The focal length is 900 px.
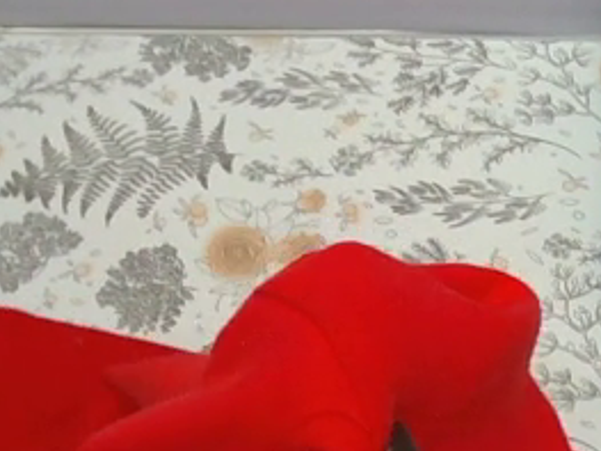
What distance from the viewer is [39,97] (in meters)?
0.66

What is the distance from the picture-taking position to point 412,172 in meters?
0.58

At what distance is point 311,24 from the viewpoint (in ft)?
2.21

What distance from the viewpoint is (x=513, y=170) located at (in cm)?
57.5

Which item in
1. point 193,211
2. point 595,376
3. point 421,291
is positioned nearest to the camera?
point 421,291

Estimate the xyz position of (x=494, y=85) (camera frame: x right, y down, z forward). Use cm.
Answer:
(13.3, -9.4, 61.5)

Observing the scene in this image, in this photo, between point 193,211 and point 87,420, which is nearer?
point 87,420

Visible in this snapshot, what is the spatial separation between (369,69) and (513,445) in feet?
1.61

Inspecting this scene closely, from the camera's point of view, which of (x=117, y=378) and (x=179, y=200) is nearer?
(x=117, y=378)

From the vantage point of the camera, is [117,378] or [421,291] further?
[117,378]

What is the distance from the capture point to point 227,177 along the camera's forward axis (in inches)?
23.57

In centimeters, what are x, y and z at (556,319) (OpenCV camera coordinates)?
(15.0, 5.5, 51.3)

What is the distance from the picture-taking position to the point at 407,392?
5.81 inches

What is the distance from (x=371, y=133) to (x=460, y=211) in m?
0.09

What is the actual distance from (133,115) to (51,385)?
0.664ft

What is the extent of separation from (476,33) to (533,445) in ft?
1.70

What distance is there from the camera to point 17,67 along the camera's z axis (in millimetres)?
677

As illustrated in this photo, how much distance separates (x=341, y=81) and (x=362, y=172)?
3.14 inches

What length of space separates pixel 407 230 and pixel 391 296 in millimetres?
408

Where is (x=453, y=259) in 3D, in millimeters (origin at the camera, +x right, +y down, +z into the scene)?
(94, 21, 543)

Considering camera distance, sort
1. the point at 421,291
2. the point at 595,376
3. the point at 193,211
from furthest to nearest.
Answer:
the point at 193,211
the point at 595,376
the point at 421,291

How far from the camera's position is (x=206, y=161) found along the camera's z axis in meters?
0.61

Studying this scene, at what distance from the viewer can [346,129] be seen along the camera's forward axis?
610 mm
